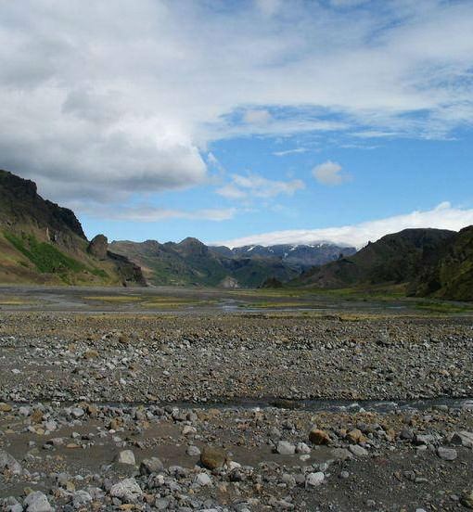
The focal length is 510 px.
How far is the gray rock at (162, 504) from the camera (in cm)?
1108.6
